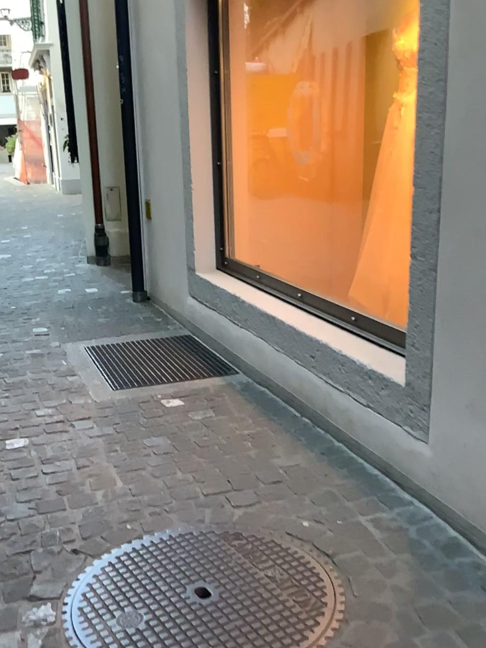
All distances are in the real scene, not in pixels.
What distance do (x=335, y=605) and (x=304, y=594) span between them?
0.32 feet

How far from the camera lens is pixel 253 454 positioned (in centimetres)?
305

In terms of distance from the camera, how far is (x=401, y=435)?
267 centimetres

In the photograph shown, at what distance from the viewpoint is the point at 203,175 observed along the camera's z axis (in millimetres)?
4707

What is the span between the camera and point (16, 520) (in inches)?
102

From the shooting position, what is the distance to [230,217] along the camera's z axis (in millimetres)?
4750

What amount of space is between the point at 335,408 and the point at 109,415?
100 cm

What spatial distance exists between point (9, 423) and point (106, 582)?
1406 millimetres

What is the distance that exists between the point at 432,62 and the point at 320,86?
113 inches

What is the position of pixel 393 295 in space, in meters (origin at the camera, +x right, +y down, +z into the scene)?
(0.75, -0.14, 4.18)

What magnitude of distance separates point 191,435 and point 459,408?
1.23 metres

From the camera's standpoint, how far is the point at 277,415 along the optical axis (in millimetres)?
3471

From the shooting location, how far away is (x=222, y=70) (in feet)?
14.9

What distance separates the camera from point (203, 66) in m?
4.58

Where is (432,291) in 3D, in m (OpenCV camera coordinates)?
(0.54, -0.09, 2.40)

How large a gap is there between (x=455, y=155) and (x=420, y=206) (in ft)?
0.67

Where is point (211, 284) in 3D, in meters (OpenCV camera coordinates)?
(-0.17, -0.22, 4.50)

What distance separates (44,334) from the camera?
15.9 ft
